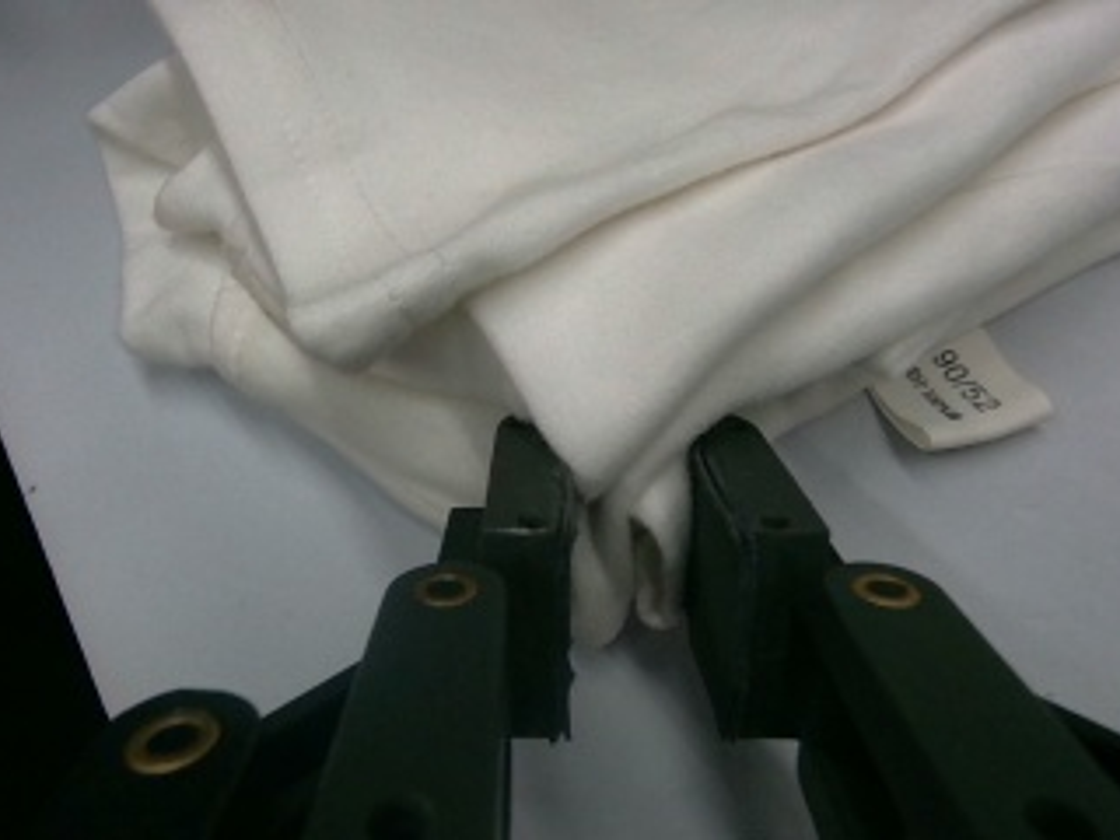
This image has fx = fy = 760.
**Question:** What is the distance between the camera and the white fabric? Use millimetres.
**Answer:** Approximately 90mm.

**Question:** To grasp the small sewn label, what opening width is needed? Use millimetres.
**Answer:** Approximately 18mm.

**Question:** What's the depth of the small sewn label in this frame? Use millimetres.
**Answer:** Approximately 97mm.

